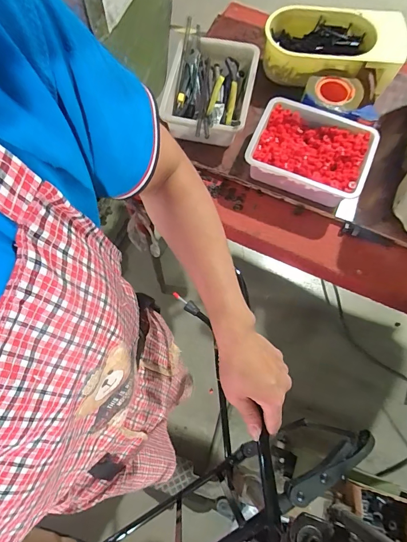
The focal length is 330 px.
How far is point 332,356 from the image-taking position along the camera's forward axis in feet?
4.69

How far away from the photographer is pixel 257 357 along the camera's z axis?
1.212 feet

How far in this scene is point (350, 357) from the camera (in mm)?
1417

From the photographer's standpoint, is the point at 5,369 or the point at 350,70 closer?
the point at 5,369

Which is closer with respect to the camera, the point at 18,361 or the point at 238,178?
the point at 18,361

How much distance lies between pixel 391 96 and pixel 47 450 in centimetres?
100.3

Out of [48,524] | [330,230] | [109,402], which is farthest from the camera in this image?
[48,524]

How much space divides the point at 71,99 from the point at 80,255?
97mm

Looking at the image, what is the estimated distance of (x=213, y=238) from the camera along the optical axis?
14.95 inches

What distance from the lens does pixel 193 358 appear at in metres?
1.35

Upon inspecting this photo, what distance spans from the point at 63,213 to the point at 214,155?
61.9 centimetres

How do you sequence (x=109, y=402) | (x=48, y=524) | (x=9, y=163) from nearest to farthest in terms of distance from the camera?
(x=9, y=163) < (x=109, y=402) < (x=48, y=524)

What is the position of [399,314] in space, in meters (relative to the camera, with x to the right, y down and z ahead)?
(0.810, 0.195, 1.439)

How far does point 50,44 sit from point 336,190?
600 mm

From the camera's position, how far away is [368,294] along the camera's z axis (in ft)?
2.34

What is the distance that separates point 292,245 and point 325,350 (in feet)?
2.89

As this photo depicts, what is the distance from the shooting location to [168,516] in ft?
3.68

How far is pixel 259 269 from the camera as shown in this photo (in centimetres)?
152.8

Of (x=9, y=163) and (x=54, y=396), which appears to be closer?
(x=9, y=163)

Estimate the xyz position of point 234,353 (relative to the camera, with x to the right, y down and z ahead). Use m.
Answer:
(0.034, 0.094, 0.365)

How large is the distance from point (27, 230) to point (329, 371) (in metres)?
1.46

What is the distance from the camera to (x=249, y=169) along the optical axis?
0.75 metres

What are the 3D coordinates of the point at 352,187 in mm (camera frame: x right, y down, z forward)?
(281, -154, 683)
